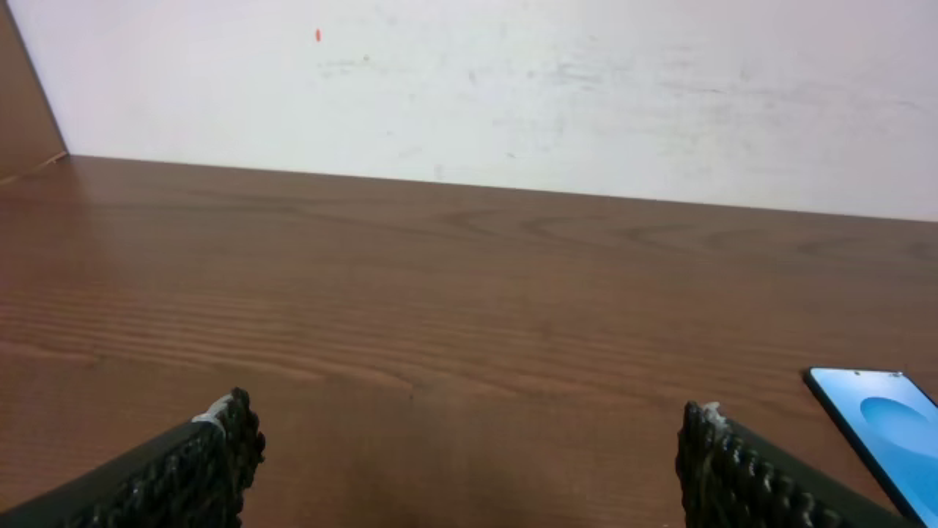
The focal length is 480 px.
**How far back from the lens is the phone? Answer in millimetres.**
roughly 318 mm

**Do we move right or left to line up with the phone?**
right

